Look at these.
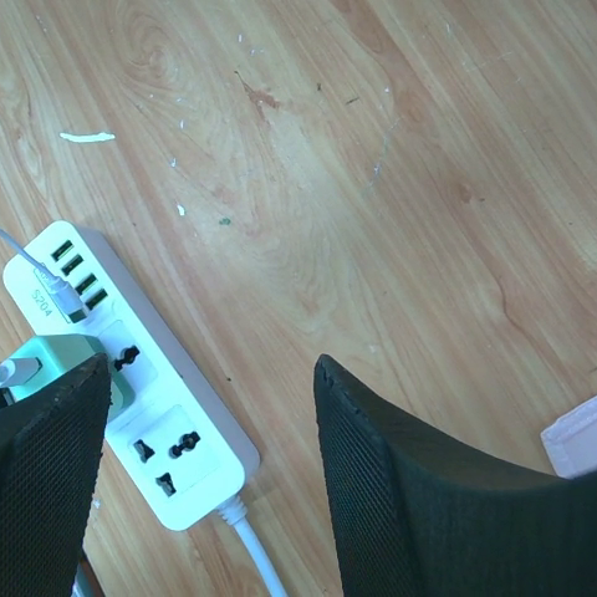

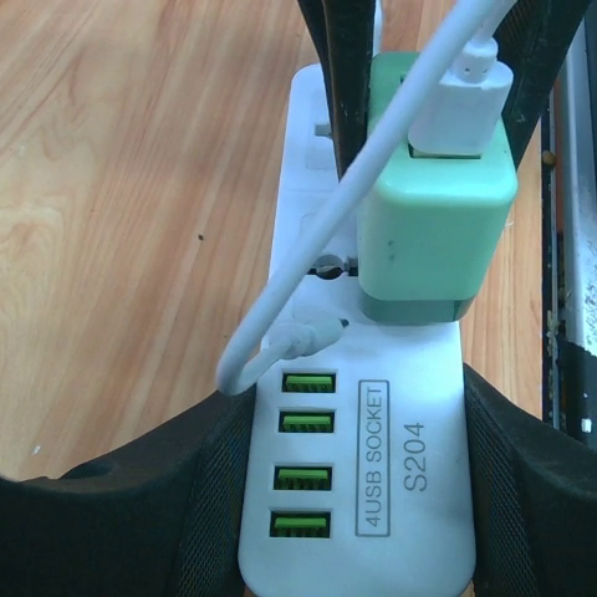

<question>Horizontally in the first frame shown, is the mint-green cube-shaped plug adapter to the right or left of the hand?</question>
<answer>Left</answer>
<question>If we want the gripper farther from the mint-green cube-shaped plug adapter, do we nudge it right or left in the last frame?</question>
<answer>Left</answer>
